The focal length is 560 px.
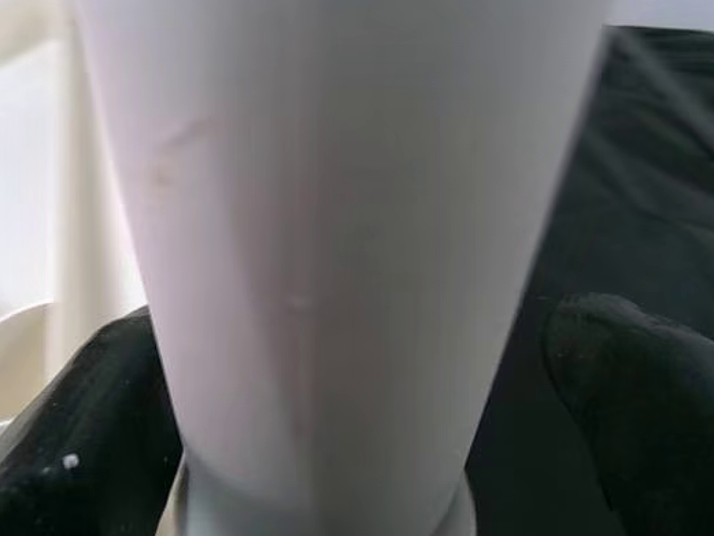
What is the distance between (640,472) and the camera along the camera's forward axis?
7.0cm

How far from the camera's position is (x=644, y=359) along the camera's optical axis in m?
0.07

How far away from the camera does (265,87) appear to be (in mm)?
38

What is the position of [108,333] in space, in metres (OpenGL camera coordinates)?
(-0.032, -0.009, -0.071)

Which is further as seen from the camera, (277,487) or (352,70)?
(277,487)

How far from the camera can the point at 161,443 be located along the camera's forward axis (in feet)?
0.22

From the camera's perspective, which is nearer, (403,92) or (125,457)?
(403,92)

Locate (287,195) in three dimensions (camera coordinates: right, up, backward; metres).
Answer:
(-0.005, 0.005, -0.041)

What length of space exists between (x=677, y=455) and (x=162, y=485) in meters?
0.06

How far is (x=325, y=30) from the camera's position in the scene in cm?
3.7

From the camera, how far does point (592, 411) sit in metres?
0.08

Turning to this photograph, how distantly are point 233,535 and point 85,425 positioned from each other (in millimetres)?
22

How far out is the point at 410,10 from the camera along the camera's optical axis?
39mm

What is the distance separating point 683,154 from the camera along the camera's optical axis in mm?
303

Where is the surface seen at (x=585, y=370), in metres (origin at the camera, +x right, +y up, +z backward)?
(0.034, -0.015, -0.083)

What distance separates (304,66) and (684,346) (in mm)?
60

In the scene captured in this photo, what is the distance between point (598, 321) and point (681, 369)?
15mm

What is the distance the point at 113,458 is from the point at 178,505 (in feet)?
0.05

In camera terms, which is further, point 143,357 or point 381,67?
point 143,357

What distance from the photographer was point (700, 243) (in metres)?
0.24

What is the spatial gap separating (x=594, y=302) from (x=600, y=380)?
0.01m
